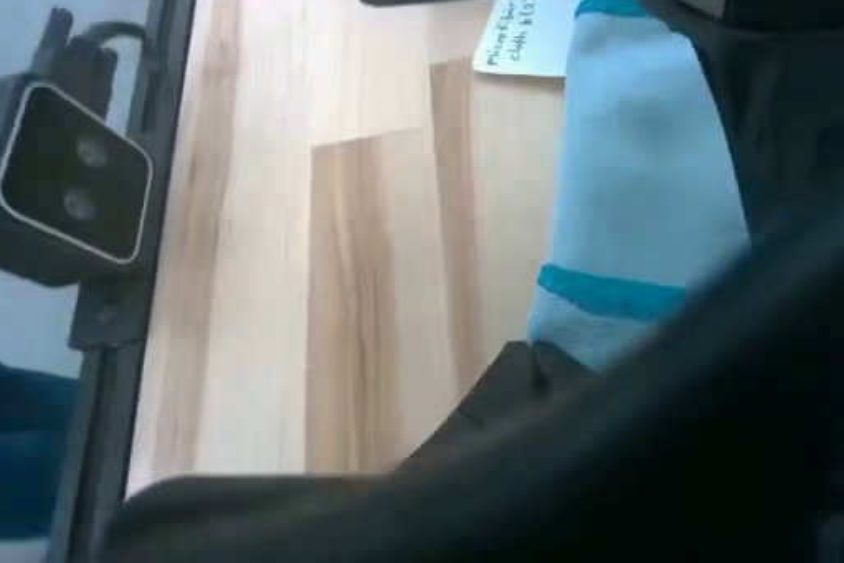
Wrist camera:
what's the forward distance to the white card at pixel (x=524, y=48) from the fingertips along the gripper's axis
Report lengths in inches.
4.1 in

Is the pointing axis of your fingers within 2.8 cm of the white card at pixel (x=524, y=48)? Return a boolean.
false

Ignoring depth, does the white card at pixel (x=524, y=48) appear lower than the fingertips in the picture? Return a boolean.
false

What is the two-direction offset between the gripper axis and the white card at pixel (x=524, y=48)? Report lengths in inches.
0.2 in right, 2.4 in up

